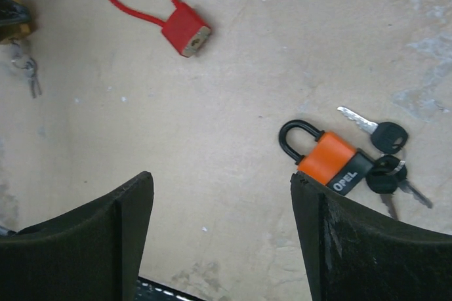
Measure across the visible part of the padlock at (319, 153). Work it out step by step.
True span ≈ 7.3 cm
Edge pixels: (280, 131), (362, 178)
Apparent span = √((362 − 280)² + (178 − 131)²) = 95 px
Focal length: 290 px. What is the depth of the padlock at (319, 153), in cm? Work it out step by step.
Depth = focal length × true span / apparent span = 290 × 7.3 / 95 = 22.3 cm
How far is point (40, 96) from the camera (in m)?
0.356
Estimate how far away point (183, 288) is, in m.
0.346
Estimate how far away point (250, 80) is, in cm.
24.8
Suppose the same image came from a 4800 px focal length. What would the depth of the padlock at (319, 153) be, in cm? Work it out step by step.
Depth = focal length × true span / apparent span = 4800 × 7.3 / 95 = 368.8 cm
